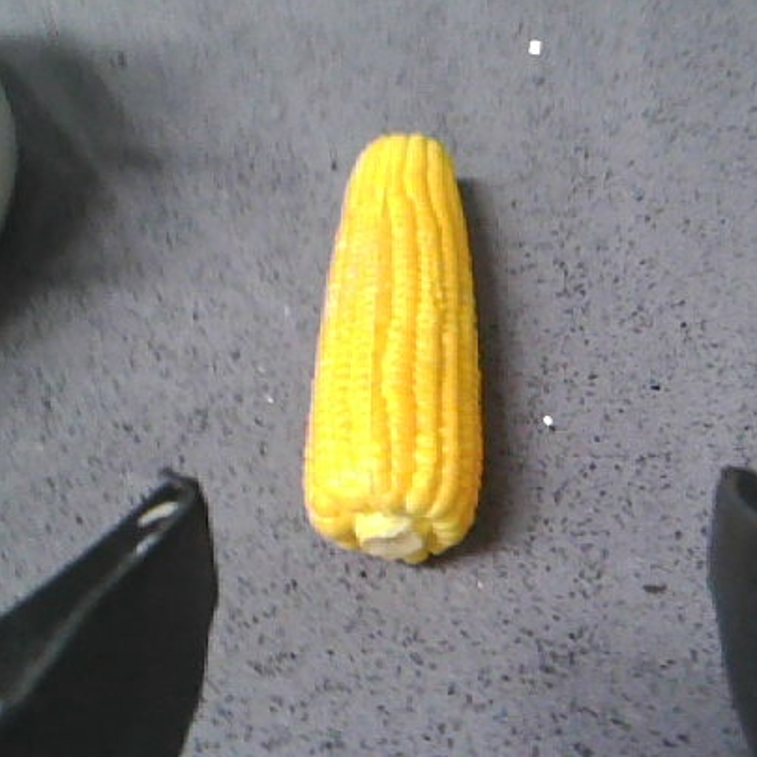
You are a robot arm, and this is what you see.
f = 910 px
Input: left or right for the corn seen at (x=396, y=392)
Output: left
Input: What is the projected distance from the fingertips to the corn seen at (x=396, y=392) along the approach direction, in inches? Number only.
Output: 5.2
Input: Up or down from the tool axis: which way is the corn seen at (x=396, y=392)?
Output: down
